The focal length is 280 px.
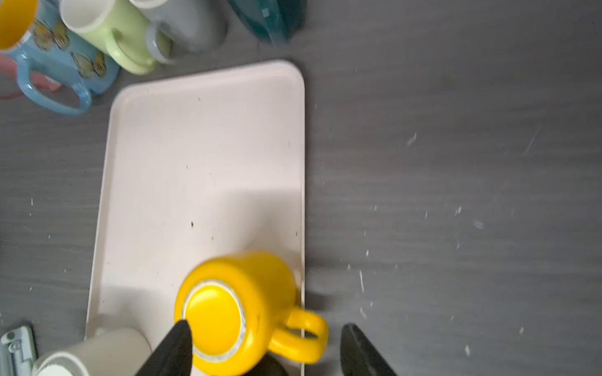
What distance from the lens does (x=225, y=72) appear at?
0.320 meters

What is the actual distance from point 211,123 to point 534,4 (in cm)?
33.7

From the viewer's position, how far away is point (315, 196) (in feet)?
0.962

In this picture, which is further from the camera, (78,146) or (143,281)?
(78,146)

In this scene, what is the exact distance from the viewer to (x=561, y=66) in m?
0.269

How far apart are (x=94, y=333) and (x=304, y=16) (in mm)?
440

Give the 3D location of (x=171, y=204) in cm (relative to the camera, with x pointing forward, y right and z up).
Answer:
(32.4, -16.1, -1.9)

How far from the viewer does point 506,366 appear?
0.247 metres

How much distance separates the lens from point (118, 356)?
26.7cm

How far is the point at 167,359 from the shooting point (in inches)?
2.72

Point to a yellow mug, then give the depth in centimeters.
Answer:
(243,310), 19.1 centimeters

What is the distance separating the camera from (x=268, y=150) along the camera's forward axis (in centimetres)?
30.7

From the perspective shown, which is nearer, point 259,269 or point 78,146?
point 259,269

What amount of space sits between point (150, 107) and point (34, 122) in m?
0.234

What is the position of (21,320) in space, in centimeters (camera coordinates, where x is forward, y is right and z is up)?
(34.9, -39.6, -17.7)

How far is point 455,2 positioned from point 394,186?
0.184 metres

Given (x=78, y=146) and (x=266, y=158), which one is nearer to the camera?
(x=266, y=158)

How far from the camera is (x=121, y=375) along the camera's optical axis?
26.0 cm
